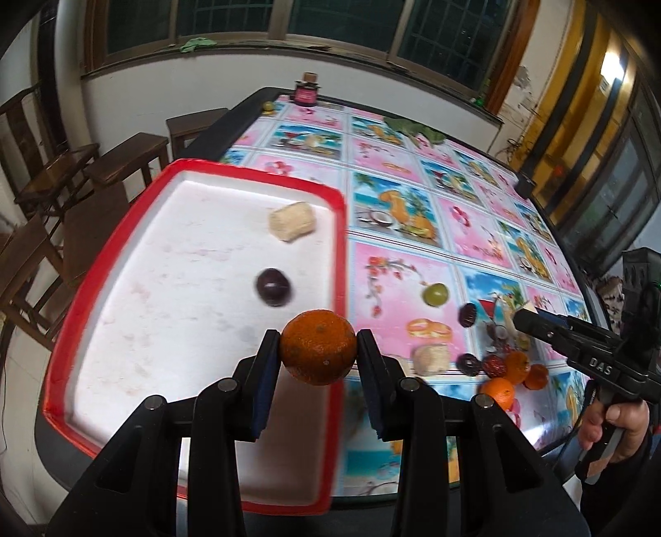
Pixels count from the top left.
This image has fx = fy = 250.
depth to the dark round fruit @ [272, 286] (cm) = 19.0
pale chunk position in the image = [293, 221]
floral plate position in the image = not visible
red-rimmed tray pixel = [336, 256]
